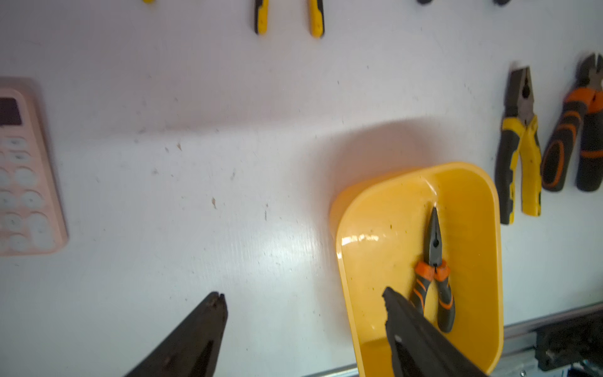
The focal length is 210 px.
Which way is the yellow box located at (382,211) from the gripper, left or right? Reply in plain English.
I'd say right.
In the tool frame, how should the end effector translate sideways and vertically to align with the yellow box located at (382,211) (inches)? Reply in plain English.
In the end effector's frame, pointing the fingers straight at the yellow box located at (382,211) calls for a shift of 3.8 in right and 2.0 in down.
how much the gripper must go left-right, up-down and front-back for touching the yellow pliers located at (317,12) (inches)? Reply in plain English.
0.6 in right, 5.3 in up and 7.3 in forward to get there.
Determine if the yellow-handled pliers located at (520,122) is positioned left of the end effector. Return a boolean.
false
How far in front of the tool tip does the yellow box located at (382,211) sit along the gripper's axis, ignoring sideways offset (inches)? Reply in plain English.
5.9 in forward.
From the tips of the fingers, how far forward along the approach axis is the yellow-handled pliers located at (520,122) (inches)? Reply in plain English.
About 7.4 in along the axis.
